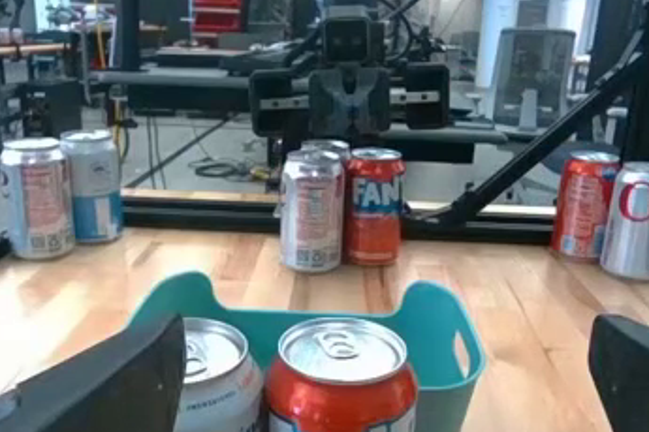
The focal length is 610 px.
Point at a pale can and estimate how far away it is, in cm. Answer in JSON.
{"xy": [91, 151], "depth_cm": 66.6}
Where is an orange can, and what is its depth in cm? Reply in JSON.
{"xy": [341, 389], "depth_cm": 22.7}
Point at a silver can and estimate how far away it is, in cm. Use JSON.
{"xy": [642, 211], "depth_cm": 63.8}
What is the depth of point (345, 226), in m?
0.667
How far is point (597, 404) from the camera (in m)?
0.436
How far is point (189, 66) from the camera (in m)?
1.336
